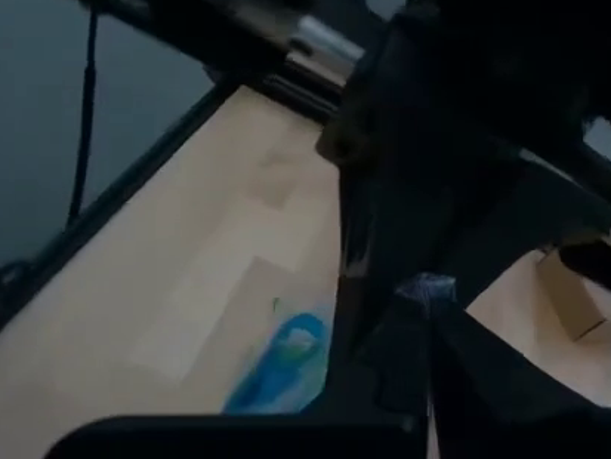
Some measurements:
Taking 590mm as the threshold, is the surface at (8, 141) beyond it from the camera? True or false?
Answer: true
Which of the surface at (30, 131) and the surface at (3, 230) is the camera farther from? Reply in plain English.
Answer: Of the pair the surface at (30, 131) and the surface at (3, 230), the one farther out is the surface at (30, 131).
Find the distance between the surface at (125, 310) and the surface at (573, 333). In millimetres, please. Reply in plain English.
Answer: Measured point to point, the surface at (125, 310) and the surface at (573, 333) are 446mm apart.
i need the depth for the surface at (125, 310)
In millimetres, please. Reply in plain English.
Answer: The surface at (125, 310) sits 380mm from the camera.
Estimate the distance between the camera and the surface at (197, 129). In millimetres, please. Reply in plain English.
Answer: The camera is separated from the surface at (197, 129) by 534mm.
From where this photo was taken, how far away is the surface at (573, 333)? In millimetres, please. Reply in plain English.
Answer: The surface at (573, 333) lies at roughly 493mm from the camera.
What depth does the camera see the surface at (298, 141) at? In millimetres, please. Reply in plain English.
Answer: Seen from the camera, the surface at (298, 141) lies at a depth of 572mm.
